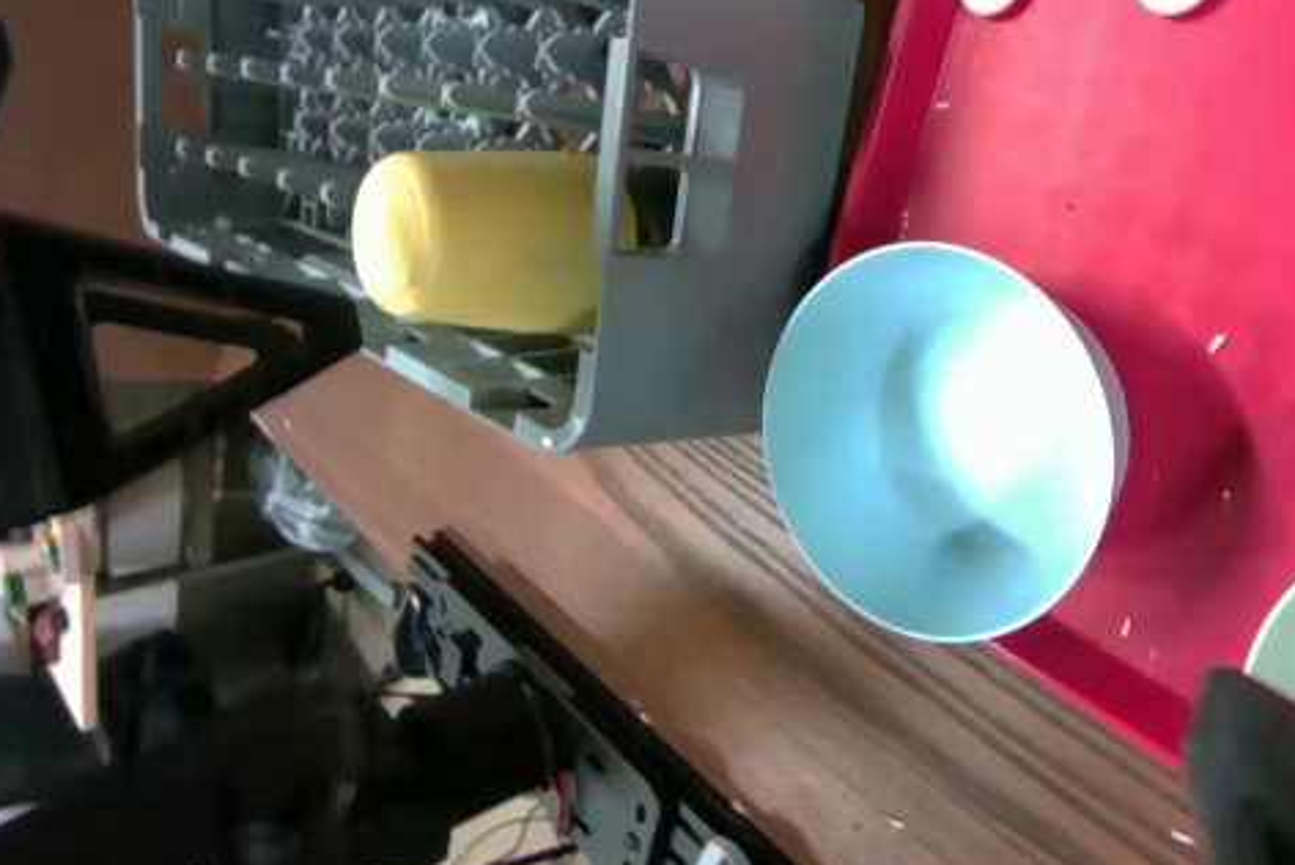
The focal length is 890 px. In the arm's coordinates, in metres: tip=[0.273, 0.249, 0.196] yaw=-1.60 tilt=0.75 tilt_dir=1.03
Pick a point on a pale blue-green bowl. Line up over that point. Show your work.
Pale blue-green bowl: at (945, 396)
Spot straight below the gripper: (1227, 455)
Error right in the picture ≈ -0.089 m
Error up in the picture ≈ 0.010 m
Picture right, in the arm's axes = (cos(yaw), sin(yaw)) = (cos(-1.60), sin(-1.60)) = (-0.029, -1.000)
Picture up, in the arm's axes = (-sin(yaw), cos(yaw)) = (1.000, -0.029)
Move = error right * picture right + error up * picture up = -0.089 * (-0.029, -1.000) + 0.010 * (1.000, -0.029) = (0.013, 0.089) m
Goal = tip + move = (0.273, 0.249) + (0.013, 0.089) = (0.286, 0.338) m
Distance to move = sqrt(0.013^2 + 0.089^2) = 0.090 m
Lined up before the move (within 0.02 m)? 0.090 >= 0.02, so no
